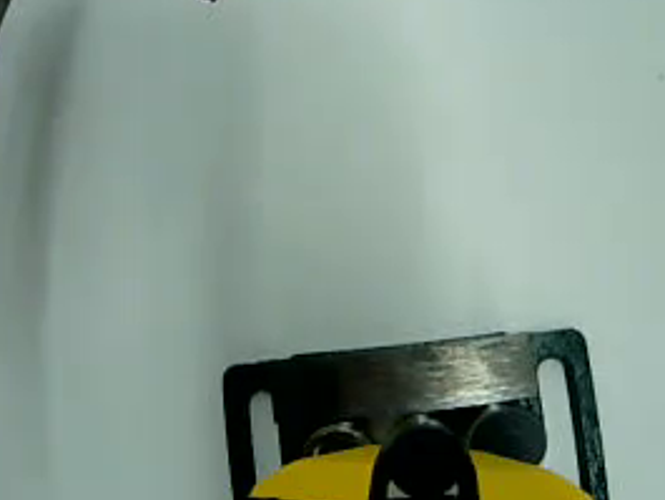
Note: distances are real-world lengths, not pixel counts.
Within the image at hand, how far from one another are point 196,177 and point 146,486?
136 mm

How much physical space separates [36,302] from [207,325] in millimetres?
93

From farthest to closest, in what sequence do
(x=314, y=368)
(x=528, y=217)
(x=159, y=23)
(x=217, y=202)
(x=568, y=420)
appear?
(x=159, y=23)
(x=217, y=202)
(x=528, y=217)
(x=568, y=420)
(x=314, y=368)

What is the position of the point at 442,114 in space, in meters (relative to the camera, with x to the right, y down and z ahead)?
(0.048, -0.059, 0.224)

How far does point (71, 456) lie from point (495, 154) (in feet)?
0.752

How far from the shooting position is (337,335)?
0.671 ft

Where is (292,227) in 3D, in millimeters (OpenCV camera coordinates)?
(-17, -9, 220)

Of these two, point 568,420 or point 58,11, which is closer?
point 568,420

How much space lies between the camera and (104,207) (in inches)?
9.32

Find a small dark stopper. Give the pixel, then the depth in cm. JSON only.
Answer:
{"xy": [420, 468], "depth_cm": 11.8}

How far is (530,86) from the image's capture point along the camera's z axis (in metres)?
0.222

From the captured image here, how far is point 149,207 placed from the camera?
23.3cm

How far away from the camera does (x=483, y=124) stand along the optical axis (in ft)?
0.723

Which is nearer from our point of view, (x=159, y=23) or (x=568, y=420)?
(x=568, y=420)

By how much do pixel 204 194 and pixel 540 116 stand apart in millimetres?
153

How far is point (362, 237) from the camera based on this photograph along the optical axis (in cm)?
21.4

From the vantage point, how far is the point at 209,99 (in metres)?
0.245

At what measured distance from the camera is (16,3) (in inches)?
11.80
